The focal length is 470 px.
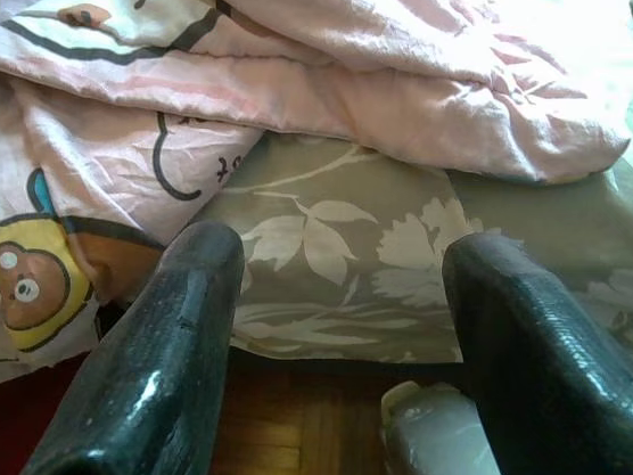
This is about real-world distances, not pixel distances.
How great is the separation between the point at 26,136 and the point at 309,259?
189 mm

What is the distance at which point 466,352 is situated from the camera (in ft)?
0.304

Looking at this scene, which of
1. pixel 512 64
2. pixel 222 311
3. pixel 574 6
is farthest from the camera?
pixel 574 6

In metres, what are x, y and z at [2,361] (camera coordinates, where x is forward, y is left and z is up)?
(0.320, 0.223, -0.088)

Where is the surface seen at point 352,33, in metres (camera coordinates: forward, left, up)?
(0.255, -0.020, 0.116)

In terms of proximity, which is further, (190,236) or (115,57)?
(115,57)

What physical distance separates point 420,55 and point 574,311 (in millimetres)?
212

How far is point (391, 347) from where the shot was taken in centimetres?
39.7

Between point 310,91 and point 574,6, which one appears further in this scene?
point 574,6

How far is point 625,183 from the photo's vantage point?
0.869 ft

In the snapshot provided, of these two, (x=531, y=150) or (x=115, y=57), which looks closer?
(x=531, y=150)

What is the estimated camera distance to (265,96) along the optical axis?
283mm

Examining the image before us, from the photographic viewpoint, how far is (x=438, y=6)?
0.895 feet

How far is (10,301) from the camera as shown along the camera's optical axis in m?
0.255

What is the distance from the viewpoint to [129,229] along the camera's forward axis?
0.875 feet

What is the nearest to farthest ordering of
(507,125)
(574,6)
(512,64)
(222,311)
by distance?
(222,311) → (507,125) → (512,64) → (574,6)

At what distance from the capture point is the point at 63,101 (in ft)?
0.899

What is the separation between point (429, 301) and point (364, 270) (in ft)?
0.190

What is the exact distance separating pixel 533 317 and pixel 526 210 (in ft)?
0.753

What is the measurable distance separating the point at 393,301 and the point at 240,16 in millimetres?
218

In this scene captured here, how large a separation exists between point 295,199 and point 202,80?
0.316 feet

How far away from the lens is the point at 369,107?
0.879 ft

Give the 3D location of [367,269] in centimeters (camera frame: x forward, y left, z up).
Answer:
(29.8, -3.2, -2.1)
